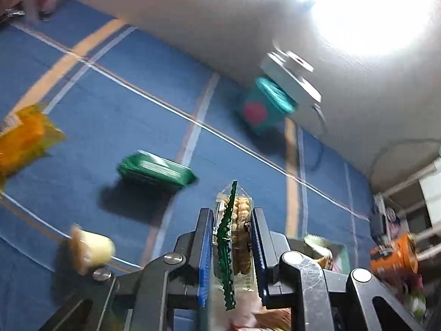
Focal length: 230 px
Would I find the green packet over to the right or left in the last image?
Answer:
left
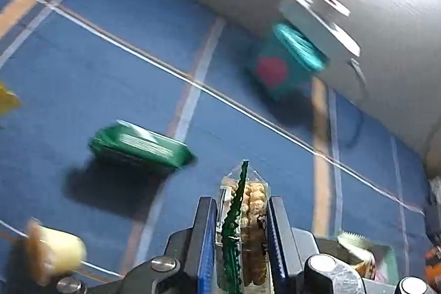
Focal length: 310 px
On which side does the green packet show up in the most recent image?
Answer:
left
